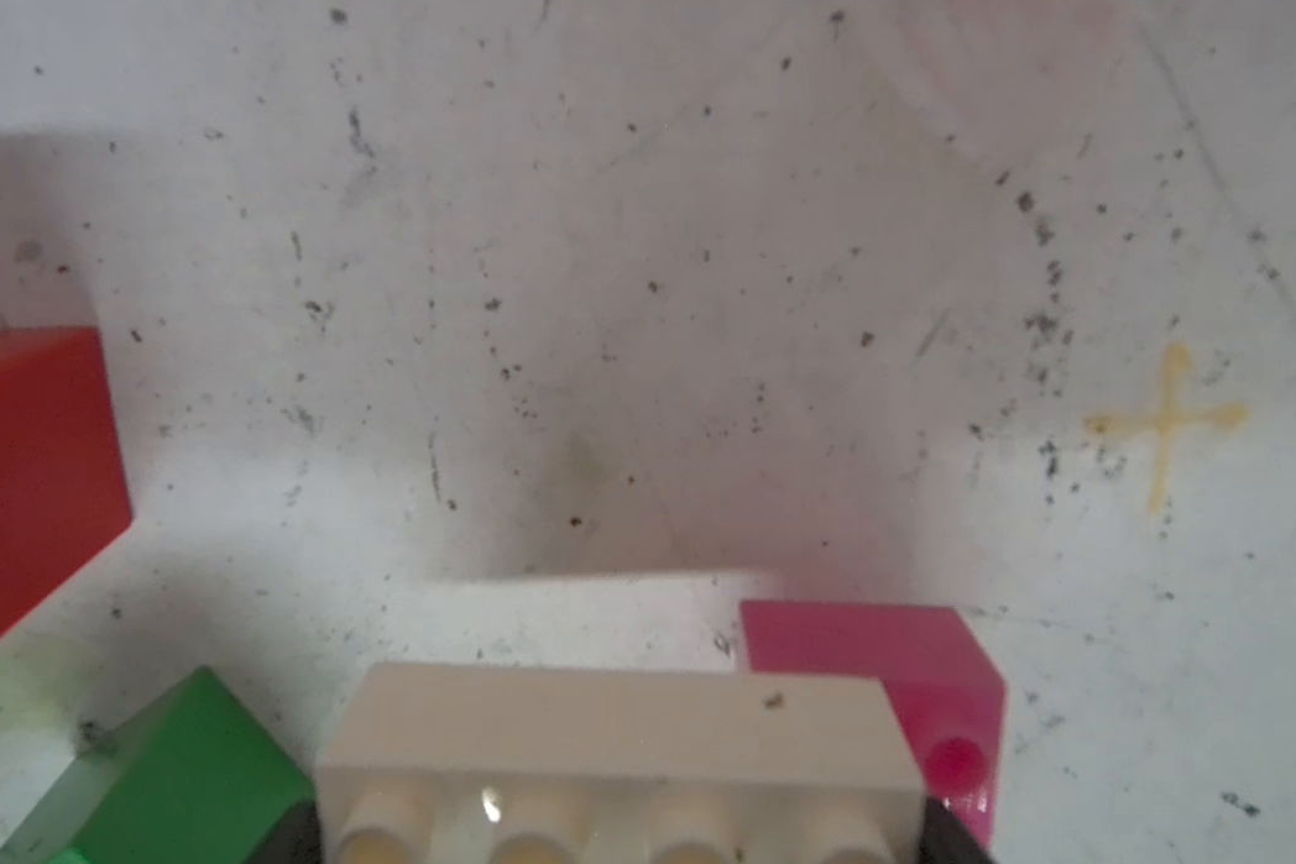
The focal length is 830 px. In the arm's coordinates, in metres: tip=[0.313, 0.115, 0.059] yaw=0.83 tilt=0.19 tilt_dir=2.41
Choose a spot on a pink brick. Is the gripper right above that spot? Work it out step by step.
Pink brick: pixel (826, 647)
Spot straight below the gripper: (624, 837)
Offset right in the picture ≈ 0.031 m
Offset up in the picture ≈ 0.001 m
Picture right, in the arm's axes = (cos(yaw), sin(yaw)) = (cos(0.83), sin(0.83)) = (0.675, 0.738)
Picture up, in the arm's axes = (-sin(yaw), cos(yaw)) = (-0.738, 0.675)
Move = offset right × picture right + offset up × picture up = 0.031 × (0.675, 0.738) + 0.001 × (-0.738, 0.675) = (0.020, 0.024) m
Target = tip + move = (0.313, 0.115) + (0.020, 0.024) = (0.333, 0.139) m
Distance to move = √(0.020² + 0.024²) = 0.031 m
Lined up (within 0.02 m)? 0.031 ≥ 0.02, so no
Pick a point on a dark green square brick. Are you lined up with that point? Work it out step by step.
Dark green square brick: pixel (158, 811)
Spot straight below the gripper: (624, 837)
Offset right in the picture ≈ -0.069 m
Offset up in the picture ≈ -0.020 m, ignoring height (the point only appears above the landing spot because of the viewpoint)
Picture right, in the arm's axes = (cos(yaw), sin(yaw)) = (cos(0.83), sin(0.83)) = (0.675, 0.738)
Picture up, in the arm's axes = (-sin(yaw), cos(yaw)) = (-0.738, 0.675)
Move = offset right × picture right + offset up × picture up = -0.069 × (0.675, 0.738) + (-0.020) × (-0.738, 0.675) = (-0.032, -0.064) m
Target = tip + move = (0.313, 0.115) + (-0.032, -0.064) = (0.281, 0.051) m
Distance to move = √((-0.032)² + (-0.064)²) = 0.072 m
Lined up (within 0.02 m)? 0.072 ≥ 0.02, so no
